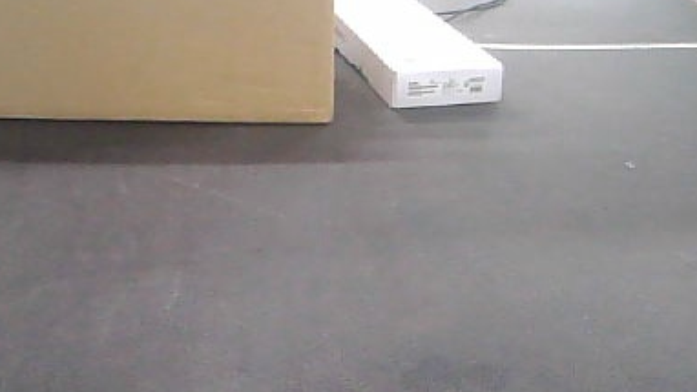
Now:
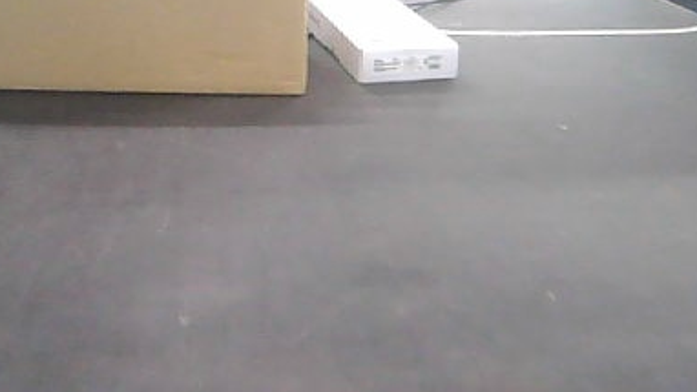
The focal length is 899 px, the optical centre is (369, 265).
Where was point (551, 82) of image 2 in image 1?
[608, 108]
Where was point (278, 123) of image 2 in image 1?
[303, 160]
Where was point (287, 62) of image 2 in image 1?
[313, 87]
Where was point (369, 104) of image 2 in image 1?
[405, 135]
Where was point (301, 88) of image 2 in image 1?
[329, 115]
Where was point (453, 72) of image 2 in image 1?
[496, 95]
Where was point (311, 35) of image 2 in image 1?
[336, 52]
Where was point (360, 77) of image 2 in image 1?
[393, 102]
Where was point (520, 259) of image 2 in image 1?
[606, 350]
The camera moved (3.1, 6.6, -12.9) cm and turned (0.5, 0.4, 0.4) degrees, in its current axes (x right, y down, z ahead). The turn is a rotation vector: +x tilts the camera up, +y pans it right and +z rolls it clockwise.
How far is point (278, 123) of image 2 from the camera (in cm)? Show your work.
Same point in image 1: (303, 160)
Lens distortion: small
Without the rotation = (303, 160) rotated by (-0.5, -0.4, -0.4) degrees = (296, 168)
Parallax in y = 168 - 123 = 45 px
Pixels from centre = 168 - 265 = -97 px
Depth = (focal length * move down - pixels from centre * move ahead) / parallax = (899 * 6.6 - (-97) * (-12.9)) / 45 = (5933.4 - 1251.3) / 45 = 4682.1 / 45 = 104.0 cm
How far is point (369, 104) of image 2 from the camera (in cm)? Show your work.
Same point in image 1: (405, 135)
Lens distortion: small
Without the rotation = (405, 135) rotated by (-0.5, -0.4, -0.4) degrees = (398, 143)
Parallax in y = 143 - 104 = 39 px
Pixels from centre = 143 - 265 = -122 px
Depth = (focal length * move down - pixels from centre * move ahead) / parallax = (899 * 6.6 - (-122) * (-12.9)) / 39 = (5933.4 - 1573.8) / 39 = 4359.6 / 39 = 111.8 cm
